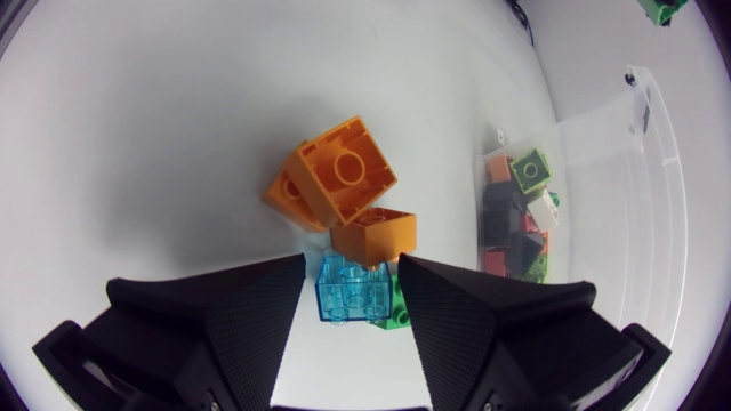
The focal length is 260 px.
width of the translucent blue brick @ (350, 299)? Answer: 36 mm
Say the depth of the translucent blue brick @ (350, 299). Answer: 114 mm
